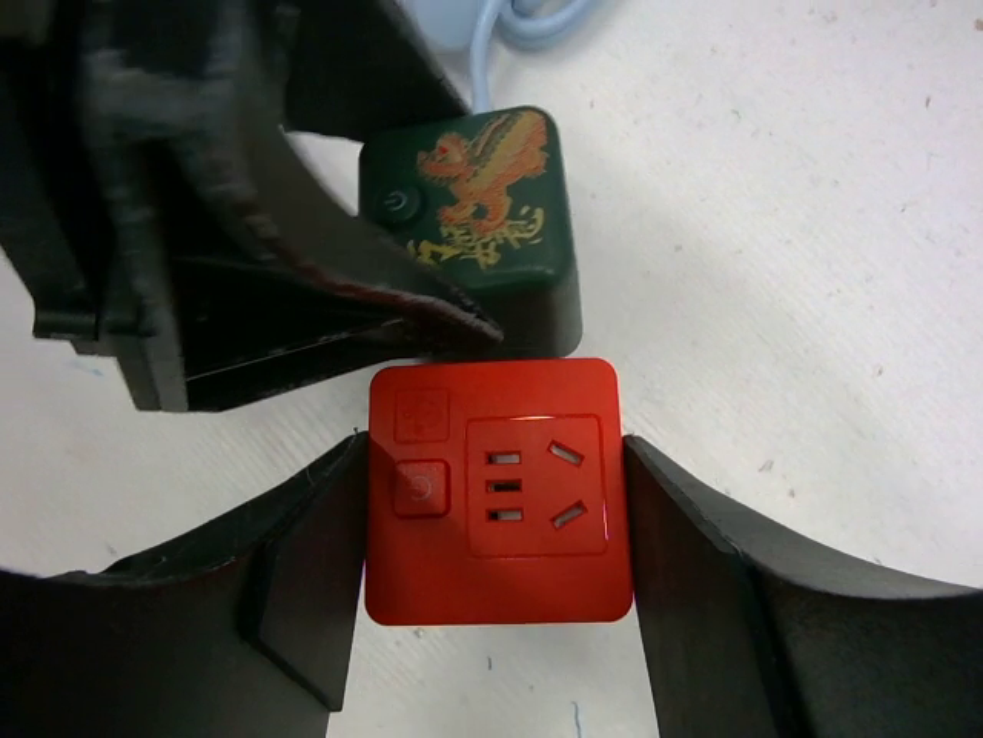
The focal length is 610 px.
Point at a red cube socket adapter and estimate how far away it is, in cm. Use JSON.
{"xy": [499, 515], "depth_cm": 13.5}
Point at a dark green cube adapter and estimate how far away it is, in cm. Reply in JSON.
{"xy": [469, 191], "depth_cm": 15.7}
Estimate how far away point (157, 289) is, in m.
0.078
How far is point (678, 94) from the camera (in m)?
0.275
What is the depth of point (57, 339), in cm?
11.6
